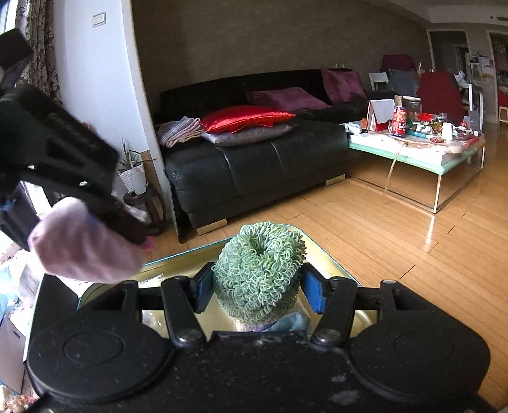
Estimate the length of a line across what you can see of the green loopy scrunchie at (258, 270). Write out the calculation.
Real size ≈ 5.8 cm
Edge pixels: (246, 324), (267, 221)
Apparent size = √((267 - 246)² + (324 - 221)²) = 105 px
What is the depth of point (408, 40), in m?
3.051
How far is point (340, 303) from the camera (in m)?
0.073
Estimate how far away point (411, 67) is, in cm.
254.0
